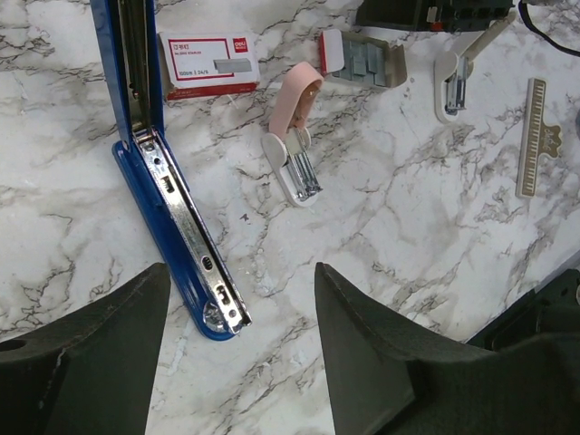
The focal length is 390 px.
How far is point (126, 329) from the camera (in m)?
0.098
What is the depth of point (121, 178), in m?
0.254
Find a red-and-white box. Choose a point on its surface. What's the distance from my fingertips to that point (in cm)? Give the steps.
Where the fingertips would meet: pixel (241, 271), depth ≈ 14.9 cm
Red-and-white box: pixel (212, 65), depth ≈ 26.7 cm
Ahead = object depth - fingertip depth = 26.7 - 14.9 = 11.8 cm
Right of the fingertips ≈ -2.5 cm
Down from the fingertips ≈ -12.5 cm
Straight-line distance = √(ahead² + right² + down²) = √(11.8² + (-2.5)² + (-12.5)²) = 17.4 cm
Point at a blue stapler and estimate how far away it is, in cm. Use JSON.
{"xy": [124, 17], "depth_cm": 16.9}
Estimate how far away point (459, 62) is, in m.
0.375
